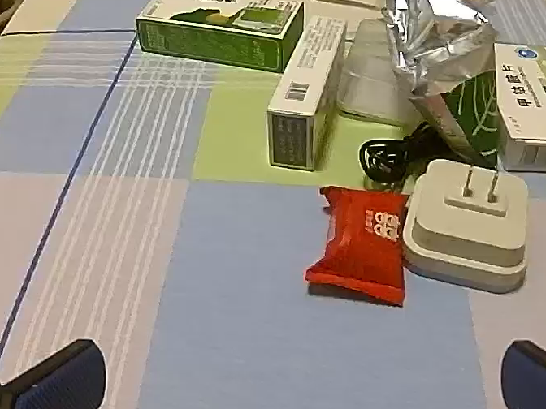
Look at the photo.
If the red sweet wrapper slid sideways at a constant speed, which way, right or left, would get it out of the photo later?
left
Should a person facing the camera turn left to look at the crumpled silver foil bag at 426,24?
yes
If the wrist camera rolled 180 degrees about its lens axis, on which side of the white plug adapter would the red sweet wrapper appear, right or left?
right
